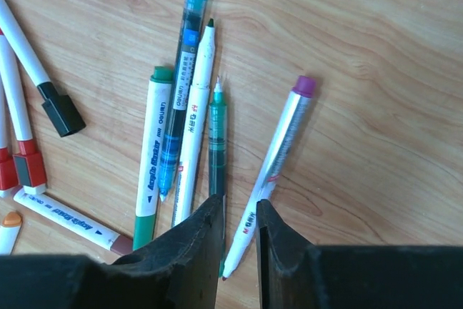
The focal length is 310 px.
To fit around the black cap, the fingers should spread 16 mm.
Measured end to end, the black cap is approximately 35 mm.
Judging by eye, the black cap is 186 mm from the camera.
